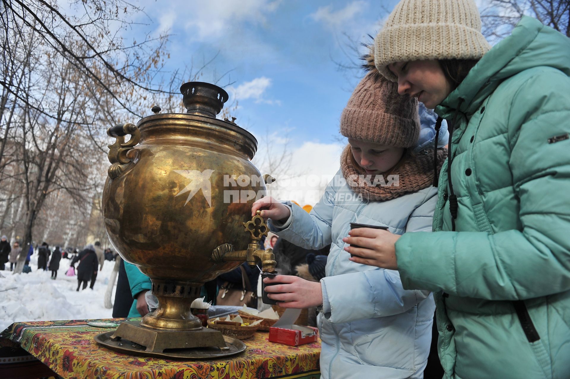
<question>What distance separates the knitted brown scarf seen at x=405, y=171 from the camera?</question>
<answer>1.39 m</answer>
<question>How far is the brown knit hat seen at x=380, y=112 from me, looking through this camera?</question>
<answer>1.36 m</answer>
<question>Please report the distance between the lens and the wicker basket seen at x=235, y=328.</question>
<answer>1.52 m</answer>
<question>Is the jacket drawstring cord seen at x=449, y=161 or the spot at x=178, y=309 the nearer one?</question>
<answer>The jacket drawstring cord seen at x=449, y=161</answer>
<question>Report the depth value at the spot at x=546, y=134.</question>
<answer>0.90 m</answer>
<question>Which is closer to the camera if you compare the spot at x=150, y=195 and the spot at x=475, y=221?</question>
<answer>The spot at x=475, y=221</answer>
